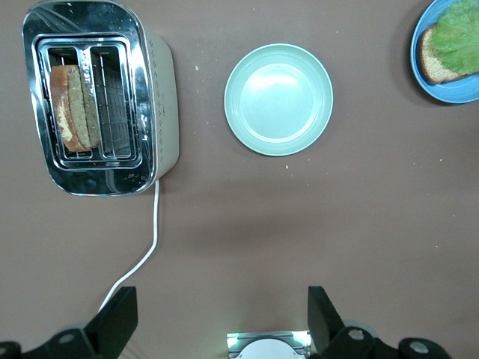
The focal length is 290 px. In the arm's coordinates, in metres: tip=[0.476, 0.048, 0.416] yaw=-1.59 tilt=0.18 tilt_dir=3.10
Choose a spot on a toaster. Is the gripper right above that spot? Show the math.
Toaster: pixel (98, 98)
Spot straight below the gripper: (237, 158)
Error right in the image: about -0.178 m
Error up in the image: about 0.115 m
Image right, in the arm's axes = (cos(yaw), sin(yaw)) = (cos(-1.59), sin(-1.59)) = (-0.019, -1.000)
Image up, in the arm's axes = (-sin(yaw), cos(yaw)) = (1.000, -0.019)
Move = error right * image right + error up * image up = -0.178 * (-0.019, -1.000) + 0.115 * (1.000, -0.019) = (0.118, 0.176) m
New position = tip + move = (0.476, 0.048) + (0.118, 0.176) = (0.594, 0.224) m
Distance to move = sqrt(0.118^2 + 0.176^2) = 0.212 m
Lined up (within 0.02 m)? 0.212 >= 0.02, so no
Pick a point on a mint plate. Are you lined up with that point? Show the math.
Mint plate: pixel (278, 99)
Spot straight below the gripper: (237, 158)
Error right in the image: about 0.080 m
Error up in the image: about 0.110 m
Image right, in the arm's axes = (cos(yaw), sin(yaw)) = (cos(-1.59), sin(-1.59)) = (-0.019, -1.000)
Image up, in the arm's axes = (-sin(yaw), cos(yaw)) = (1.000, -0.019)
Move = error right * image right + error up * image up = 0.080 * (-0.019, -1.000) + 0.110 * (1.000, -0.019) = (0.108, -0.082) m
New position = tip + move = (0.476, 0.048) + (0.108, -0.082) = (0.584, -0.034) m
Distance to move = sqrt(0.108^2 + (-0.082)^2) = 0.136 m
Lined up (within 0.02 m)? 0.136 >= 0.02, so no
